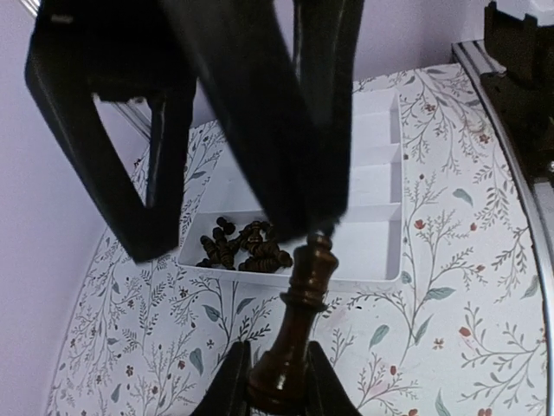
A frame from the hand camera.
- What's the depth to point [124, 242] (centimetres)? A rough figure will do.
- around 7 centimetres
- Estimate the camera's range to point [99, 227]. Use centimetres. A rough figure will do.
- around 59 centimetres
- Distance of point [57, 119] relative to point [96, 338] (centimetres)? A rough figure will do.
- around 47 centimetres
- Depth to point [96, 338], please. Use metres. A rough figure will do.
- around 0.39 metres
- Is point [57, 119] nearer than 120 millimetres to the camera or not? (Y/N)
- Y
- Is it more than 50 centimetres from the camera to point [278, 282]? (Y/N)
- N
